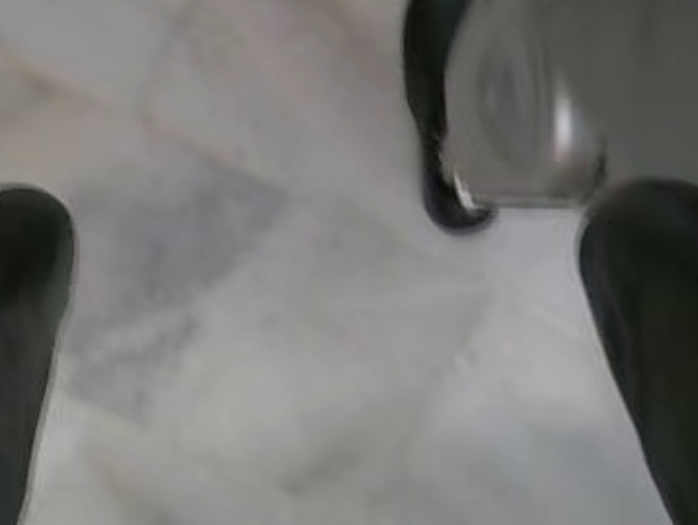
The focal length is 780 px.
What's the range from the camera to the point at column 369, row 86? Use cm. That's 55.1 cm.
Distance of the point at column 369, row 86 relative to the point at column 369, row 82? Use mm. I'd say 3 mm.
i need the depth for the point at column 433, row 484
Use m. Roughly 0.637 m from the viewpoint.
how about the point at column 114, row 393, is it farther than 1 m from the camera No
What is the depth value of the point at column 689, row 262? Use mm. Somewhere near 83 mm.
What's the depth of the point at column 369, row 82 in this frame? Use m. Roughly 0.550 m.
